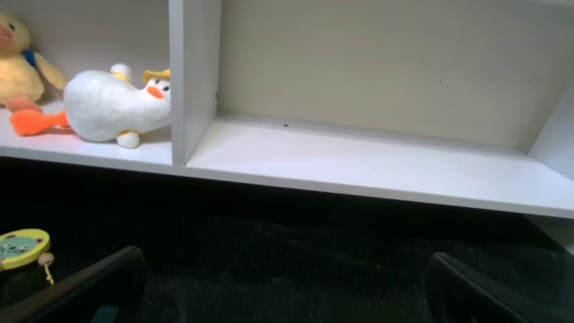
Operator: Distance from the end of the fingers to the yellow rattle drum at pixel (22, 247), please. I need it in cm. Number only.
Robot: 31.8
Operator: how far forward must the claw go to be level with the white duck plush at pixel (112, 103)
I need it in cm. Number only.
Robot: 21.2
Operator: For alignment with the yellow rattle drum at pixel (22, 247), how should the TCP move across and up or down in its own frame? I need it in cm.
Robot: left by 25.8, down by 13.1
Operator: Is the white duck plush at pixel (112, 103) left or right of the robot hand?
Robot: left
